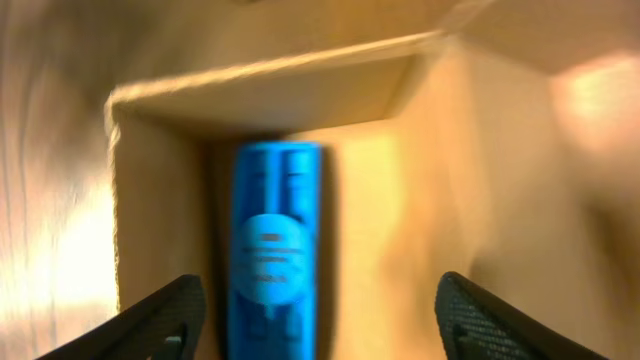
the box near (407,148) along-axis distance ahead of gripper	13.3 centimetres
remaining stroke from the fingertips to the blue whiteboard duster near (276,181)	11.4 centimetres
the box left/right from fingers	Right 5.9 centimetres
